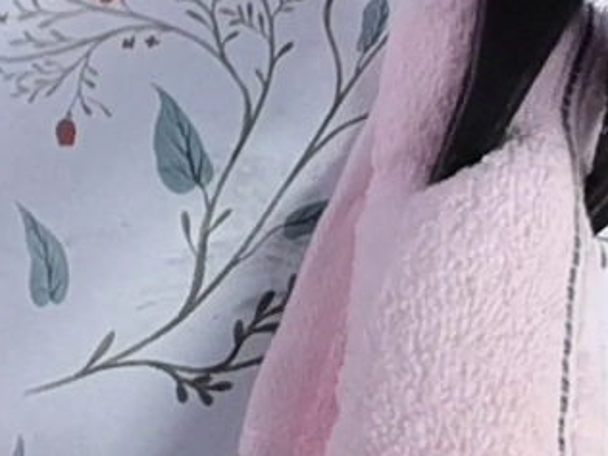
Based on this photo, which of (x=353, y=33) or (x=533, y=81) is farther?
(x=353, y=33)

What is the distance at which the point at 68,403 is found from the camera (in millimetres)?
140

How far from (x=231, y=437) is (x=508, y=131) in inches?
3.63

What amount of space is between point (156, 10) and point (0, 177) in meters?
0.066

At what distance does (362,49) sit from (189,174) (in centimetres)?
6.8

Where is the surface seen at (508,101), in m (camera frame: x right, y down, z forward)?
(0.040, -0.025, 0.123)

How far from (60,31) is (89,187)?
1.95 inches

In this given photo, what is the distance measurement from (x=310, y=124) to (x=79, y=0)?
0.255 feet

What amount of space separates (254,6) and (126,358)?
0.109 meters

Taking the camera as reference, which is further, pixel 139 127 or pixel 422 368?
pixel 139 127

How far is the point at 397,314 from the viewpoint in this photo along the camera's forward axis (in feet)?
0.369

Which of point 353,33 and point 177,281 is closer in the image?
point 177,281

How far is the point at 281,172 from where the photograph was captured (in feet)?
0.568

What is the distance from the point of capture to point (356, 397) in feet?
0.355

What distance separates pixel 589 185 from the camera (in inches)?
5.13

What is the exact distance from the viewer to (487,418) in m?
0.099

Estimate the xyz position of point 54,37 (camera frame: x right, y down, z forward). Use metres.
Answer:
(-0.071, -0.053, 0.172)

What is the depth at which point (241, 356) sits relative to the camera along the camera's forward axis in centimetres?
15.4

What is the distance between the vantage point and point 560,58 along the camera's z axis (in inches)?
5.39

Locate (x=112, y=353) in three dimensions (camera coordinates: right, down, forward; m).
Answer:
(-0.045, 0.029, 0.147)

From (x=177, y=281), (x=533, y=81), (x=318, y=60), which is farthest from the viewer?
(x=318, y=60)

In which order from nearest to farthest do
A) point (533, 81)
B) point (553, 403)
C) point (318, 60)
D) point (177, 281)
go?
point (553, 403) < point (533, 81) < point (177, 281) < point (318, 60)

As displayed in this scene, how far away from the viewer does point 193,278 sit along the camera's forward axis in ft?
0.517
